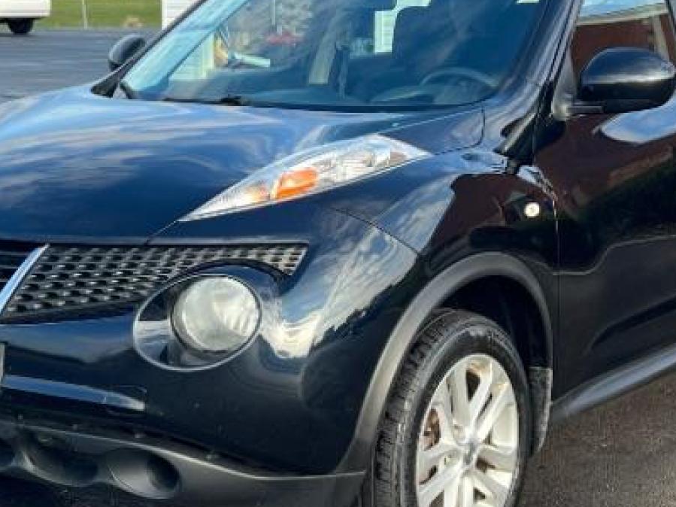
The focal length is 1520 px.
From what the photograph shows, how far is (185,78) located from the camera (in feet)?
16.4

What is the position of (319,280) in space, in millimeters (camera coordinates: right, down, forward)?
(-44, 63, 3594)

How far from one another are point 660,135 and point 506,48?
648mm

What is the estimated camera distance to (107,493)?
3691 mm

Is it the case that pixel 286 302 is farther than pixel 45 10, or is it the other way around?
pixel 45 10

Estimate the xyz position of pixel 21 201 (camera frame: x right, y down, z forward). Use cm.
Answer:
(-80, -13, 385)

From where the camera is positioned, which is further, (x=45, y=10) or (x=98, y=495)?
(x=45, y=10)

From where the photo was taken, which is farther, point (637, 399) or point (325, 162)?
point (637, 399)

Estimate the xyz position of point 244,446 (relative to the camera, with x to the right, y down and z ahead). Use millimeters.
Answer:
(-218, 452, 3564)

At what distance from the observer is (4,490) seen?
15.4 ft

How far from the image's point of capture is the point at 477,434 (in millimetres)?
4069

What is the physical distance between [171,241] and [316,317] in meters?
0.40

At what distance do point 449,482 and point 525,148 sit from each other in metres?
0.99

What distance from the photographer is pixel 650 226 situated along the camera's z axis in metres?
4.80

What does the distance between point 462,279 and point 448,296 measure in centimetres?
7

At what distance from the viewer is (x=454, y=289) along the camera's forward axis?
12.7 feet

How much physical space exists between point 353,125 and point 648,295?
1269mm

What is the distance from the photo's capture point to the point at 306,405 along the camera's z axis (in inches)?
140

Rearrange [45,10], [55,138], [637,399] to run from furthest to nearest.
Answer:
[45,10] → [637,399] → [55,138]

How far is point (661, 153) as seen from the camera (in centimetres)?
487

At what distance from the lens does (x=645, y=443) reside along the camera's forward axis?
210 inches

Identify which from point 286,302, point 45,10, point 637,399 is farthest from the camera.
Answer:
point 45,10

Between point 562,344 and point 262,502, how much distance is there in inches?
47.9
